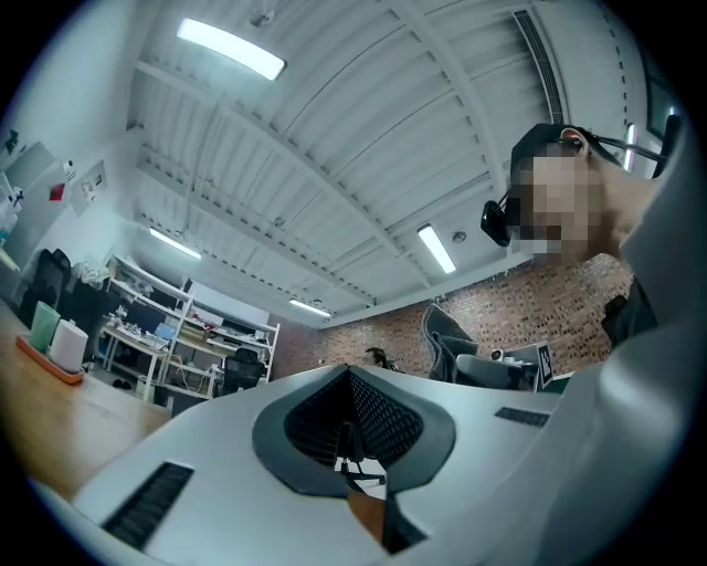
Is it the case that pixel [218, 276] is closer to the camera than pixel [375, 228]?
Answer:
no
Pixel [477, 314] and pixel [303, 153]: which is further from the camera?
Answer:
pixel [477, 314]
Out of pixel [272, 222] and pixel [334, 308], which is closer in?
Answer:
pixel [272, 222]
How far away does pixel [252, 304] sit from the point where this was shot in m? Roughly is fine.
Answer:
approximately 3.9 m
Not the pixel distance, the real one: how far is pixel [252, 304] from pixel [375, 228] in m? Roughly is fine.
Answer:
approximately 3.6 m
